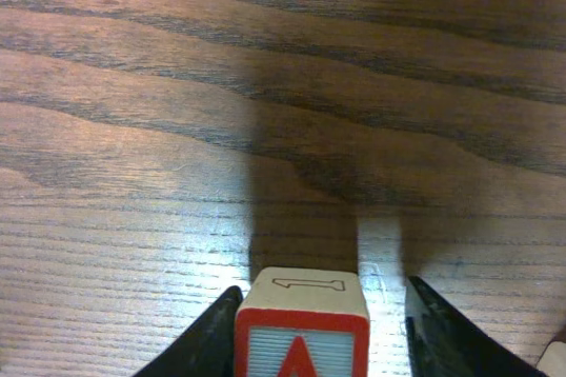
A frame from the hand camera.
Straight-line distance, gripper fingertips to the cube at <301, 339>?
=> Approximately 0.018 metres
